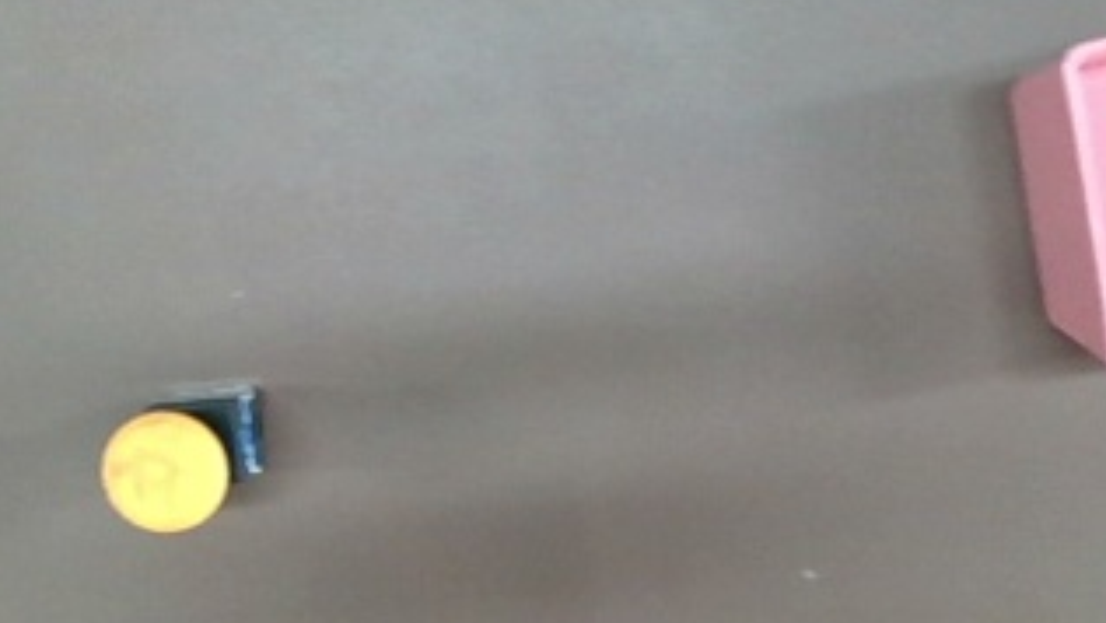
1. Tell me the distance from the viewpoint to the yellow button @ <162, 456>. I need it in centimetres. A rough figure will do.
43 cm
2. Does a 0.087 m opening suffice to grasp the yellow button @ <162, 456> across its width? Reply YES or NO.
YES
